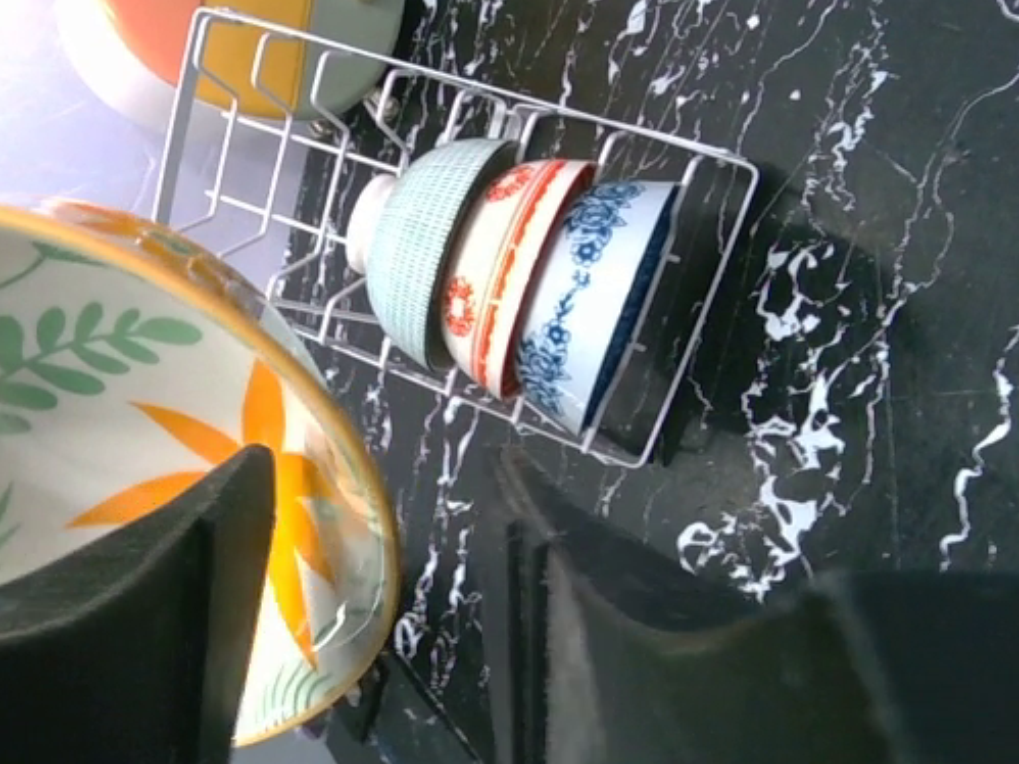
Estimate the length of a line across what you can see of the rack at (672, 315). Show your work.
True size: about 31.1 cm
Opposite edges: (164, 150), (704, 319)
Size in the image = sqrt((704 - 164)^2 + (319 - 150)^2) = 566 px
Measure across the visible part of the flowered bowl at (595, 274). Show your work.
True size: about 10.0 cm
Opposite edges: (539, 409), (633, 183)
Size in the image = sqrt((633 - 539)^2 + (409 - 183)^2) = 245 px
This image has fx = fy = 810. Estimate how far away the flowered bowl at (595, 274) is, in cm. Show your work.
Distance from the camera = focal length * true size / size in the image = 810 * 10.0 / 245 = 33.1 cm
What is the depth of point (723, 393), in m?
0.374
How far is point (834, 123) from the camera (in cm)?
34.0
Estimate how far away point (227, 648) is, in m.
0.094
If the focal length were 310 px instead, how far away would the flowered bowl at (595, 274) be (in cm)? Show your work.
Distance from the camera = focal length * true size / size in the image = 310 * 10.0 / 245 = 12.7 cm
